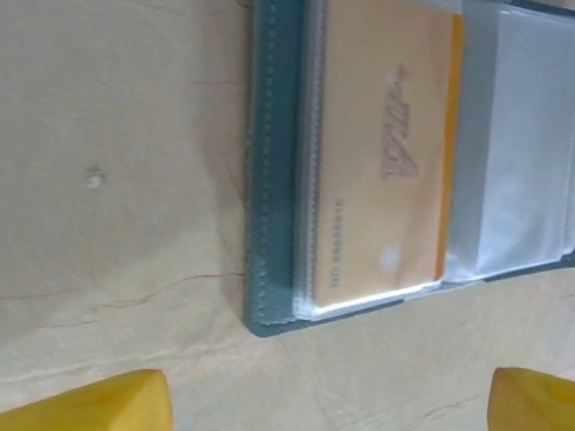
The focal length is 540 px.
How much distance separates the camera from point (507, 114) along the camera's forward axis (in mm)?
182

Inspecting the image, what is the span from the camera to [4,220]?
0.11m

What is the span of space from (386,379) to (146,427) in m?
0.12

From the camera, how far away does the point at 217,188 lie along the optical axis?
0.456ft

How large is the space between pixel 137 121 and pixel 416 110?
0.08m

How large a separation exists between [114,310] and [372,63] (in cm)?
9.2

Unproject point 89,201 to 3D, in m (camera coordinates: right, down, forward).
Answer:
(-0.044, -0.003, 0.123)

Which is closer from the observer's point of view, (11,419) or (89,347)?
(11,419)

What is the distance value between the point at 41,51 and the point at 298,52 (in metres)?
0.06

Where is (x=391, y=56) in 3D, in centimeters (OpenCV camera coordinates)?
(2.9, -4.5, 14.8)

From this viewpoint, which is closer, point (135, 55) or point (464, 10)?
point (135, 55)

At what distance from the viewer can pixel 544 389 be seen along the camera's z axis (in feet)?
0.26

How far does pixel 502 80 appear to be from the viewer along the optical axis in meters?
0.18

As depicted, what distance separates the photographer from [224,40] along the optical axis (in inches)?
5.21

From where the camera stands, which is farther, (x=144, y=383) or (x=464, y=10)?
(x=464, y=10)

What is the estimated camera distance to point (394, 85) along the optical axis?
0.15 m

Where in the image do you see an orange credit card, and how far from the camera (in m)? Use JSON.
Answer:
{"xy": [384, 144], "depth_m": 0.153}

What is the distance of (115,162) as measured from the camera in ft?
0.41
